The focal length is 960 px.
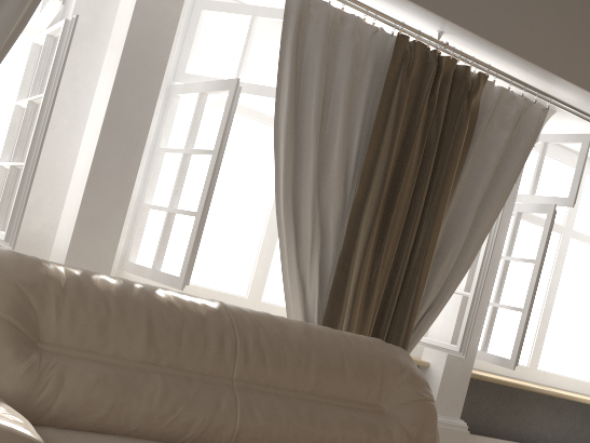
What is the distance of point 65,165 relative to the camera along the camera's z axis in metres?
4.29

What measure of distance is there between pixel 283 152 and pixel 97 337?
141 cm

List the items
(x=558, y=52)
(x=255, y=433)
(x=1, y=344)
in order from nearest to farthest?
(x=1, y=344) < (x=255, y=433) < (x=558, y=52)

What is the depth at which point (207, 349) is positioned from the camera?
306cm

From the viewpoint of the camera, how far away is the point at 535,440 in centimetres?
592

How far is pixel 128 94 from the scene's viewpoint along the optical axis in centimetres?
404

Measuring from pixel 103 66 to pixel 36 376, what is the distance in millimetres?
1850

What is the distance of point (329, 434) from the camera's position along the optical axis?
3186 millimetres

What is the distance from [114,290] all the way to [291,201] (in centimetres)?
121

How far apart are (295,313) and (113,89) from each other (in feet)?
3.94

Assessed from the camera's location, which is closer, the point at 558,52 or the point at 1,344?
the point at 1,344

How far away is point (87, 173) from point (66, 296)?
1.20m

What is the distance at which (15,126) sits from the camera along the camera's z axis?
424cm

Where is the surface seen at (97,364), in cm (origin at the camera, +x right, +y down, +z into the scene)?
(-58, 42, 283)

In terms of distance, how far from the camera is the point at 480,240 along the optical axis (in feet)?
15.1

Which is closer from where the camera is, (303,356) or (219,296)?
(303,356)

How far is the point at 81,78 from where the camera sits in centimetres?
430

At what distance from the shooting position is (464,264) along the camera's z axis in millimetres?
4560

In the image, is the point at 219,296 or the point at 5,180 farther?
the point at 219,296

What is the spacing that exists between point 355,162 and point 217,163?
0.61 m

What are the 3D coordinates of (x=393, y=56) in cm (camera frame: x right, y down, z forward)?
(43, -71, 418)

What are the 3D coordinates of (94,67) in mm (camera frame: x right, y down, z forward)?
(-885, -678, 4332)

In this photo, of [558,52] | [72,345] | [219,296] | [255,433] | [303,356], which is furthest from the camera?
[219,296]
